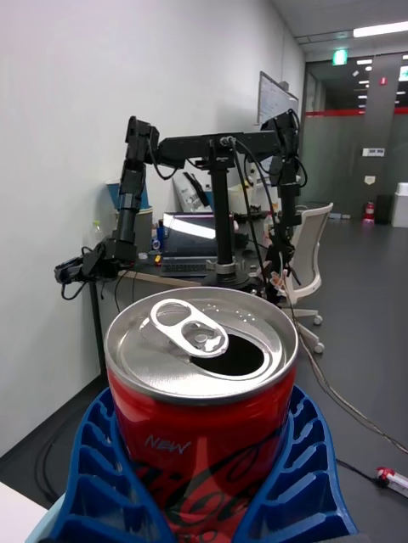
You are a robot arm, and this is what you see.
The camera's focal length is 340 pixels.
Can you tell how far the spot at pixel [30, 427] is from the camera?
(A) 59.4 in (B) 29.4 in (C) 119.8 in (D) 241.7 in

(A)

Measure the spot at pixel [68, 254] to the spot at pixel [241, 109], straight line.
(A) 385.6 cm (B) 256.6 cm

(B)

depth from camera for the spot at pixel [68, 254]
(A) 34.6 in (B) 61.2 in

(B)

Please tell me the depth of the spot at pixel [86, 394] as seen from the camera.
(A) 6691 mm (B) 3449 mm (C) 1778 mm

(C)

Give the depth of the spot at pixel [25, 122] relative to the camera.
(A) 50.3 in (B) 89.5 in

(A)

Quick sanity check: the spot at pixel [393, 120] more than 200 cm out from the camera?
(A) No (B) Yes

(B)

